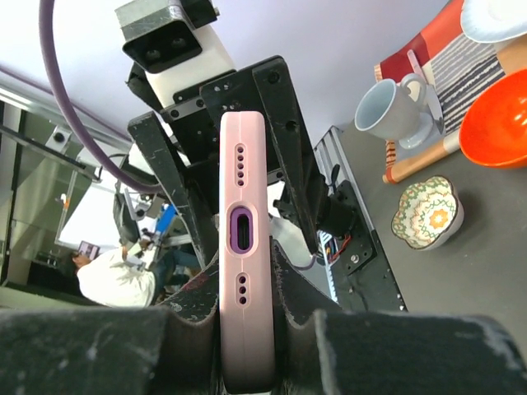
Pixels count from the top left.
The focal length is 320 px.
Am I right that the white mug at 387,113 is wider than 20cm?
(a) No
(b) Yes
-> a
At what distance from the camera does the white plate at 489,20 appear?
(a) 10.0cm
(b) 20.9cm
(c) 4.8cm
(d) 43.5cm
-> d
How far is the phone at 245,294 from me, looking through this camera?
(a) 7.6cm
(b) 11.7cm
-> a
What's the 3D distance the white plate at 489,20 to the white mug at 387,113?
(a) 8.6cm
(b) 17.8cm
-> b
